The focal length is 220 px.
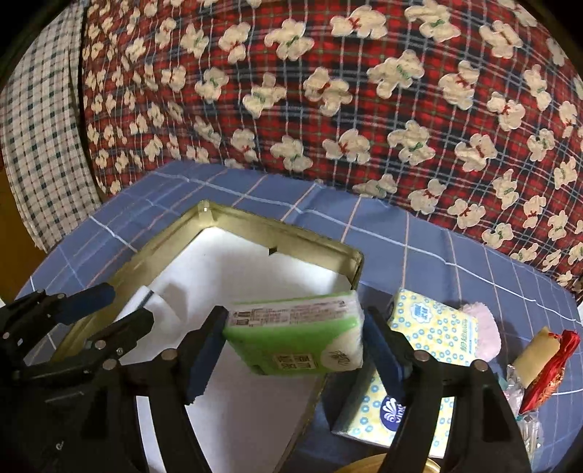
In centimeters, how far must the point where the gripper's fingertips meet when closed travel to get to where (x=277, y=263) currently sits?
11.8

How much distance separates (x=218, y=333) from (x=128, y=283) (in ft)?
0.501

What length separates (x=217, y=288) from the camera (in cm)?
21.4

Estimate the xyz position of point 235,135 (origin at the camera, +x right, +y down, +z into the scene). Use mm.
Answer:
(-111, -216, 371)

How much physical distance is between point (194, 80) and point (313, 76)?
0.749ft

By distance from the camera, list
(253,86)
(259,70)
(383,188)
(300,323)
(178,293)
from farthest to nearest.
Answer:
(383,188) → (253,86) → (259,70) → (178,293) → (300,323)

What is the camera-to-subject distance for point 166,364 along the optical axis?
6.4 centimetres

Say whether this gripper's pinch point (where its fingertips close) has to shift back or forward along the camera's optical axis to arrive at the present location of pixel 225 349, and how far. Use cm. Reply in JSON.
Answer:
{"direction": "forward", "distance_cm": 4.1}

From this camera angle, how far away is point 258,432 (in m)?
0.123

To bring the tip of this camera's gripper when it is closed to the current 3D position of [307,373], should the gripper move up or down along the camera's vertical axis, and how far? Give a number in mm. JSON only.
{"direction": "down", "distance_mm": 29}

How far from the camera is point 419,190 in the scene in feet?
1.059

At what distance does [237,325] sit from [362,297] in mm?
166

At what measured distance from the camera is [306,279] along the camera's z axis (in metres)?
0.229

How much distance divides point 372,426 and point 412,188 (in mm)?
343

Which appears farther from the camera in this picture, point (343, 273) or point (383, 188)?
point (383, 188)

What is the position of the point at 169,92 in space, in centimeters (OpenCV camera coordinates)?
(-26.0, -33.0, 32.4)

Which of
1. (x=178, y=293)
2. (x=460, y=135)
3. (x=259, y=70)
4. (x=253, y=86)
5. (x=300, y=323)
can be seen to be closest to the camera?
(x=300, y=323)

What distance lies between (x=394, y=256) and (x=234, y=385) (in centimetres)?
24.2

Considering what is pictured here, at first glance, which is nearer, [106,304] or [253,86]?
[106,304]

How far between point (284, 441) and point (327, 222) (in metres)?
0.272

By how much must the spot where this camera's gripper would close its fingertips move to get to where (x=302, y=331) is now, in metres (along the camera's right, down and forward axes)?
(0.003, -0.002, -0.038)

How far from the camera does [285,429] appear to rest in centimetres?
12.6

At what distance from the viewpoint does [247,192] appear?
36.3 centimetres

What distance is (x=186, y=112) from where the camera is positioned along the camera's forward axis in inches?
14.18

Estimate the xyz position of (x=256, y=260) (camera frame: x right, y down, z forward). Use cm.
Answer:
(-4.1, 1.1, 24.4)

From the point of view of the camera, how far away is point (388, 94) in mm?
231

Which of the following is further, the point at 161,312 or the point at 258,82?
the point at 258,82
